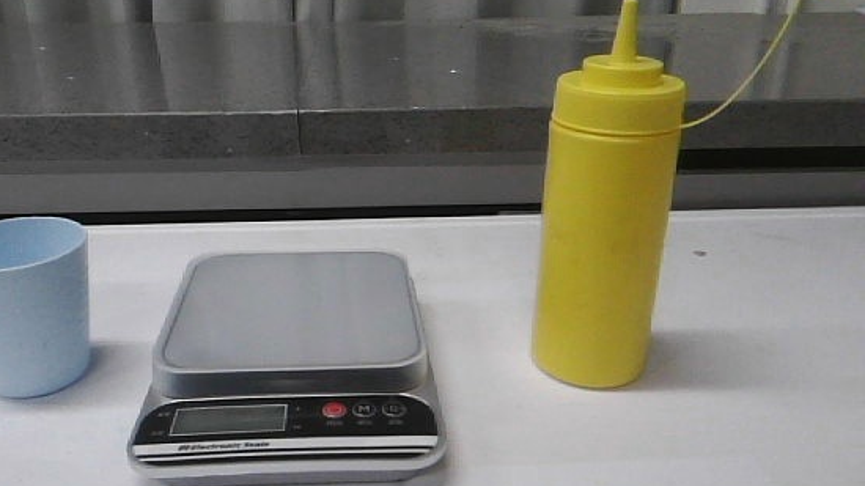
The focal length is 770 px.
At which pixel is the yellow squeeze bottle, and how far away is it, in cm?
(617, 123), 36.9 cm
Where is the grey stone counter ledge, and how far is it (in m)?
(187, 87), 1.243 m
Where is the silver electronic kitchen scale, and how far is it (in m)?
(241, 397), 0.385 m
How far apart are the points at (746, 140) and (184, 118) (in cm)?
46.2
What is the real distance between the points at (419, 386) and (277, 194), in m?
0.325
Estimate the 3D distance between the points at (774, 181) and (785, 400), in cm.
33.0
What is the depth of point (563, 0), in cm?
122.2
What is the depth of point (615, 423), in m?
0.400
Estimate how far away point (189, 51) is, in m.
1.231
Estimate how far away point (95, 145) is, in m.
0.632
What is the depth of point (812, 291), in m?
0.532
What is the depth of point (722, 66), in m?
1.232
